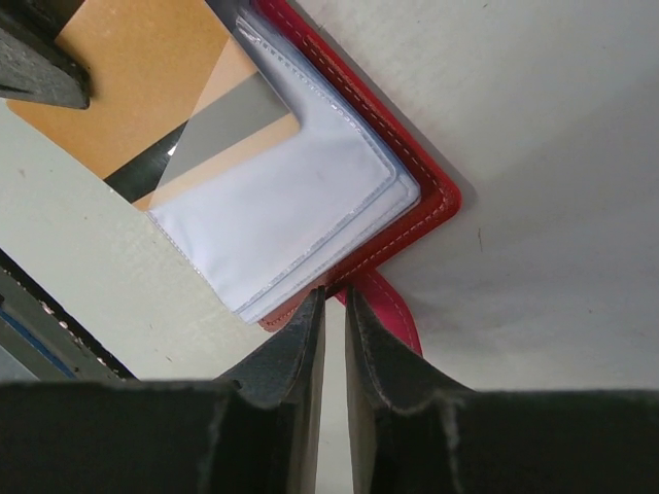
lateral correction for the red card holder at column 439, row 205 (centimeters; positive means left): -2.8
